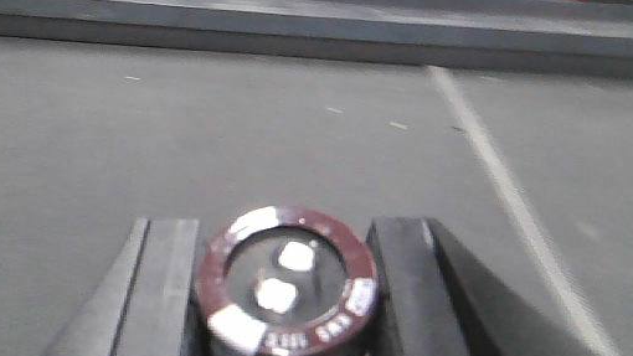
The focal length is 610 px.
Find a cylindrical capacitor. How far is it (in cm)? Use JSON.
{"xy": [287, 278], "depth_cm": 9.9}
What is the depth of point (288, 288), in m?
0.098
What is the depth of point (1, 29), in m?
0.962
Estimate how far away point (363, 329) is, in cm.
9.3
